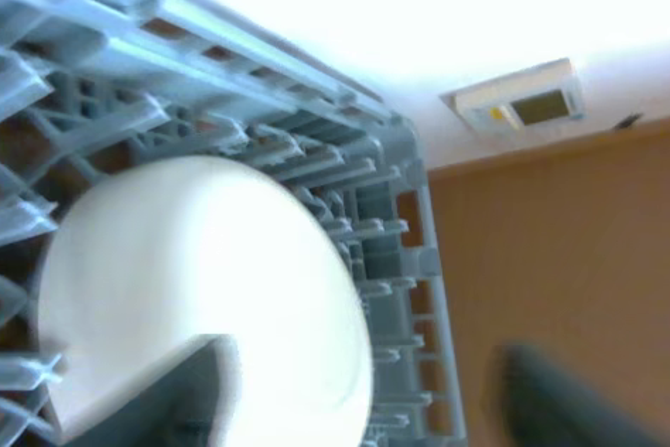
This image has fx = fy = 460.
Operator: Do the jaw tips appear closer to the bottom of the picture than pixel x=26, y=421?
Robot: no
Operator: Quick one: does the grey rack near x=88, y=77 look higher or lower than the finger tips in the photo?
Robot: higher
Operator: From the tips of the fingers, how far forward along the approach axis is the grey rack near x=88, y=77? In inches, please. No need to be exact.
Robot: 8 inches
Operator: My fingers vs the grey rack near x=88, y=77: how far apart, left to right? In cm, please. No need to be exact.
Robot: left by 17 centimetres
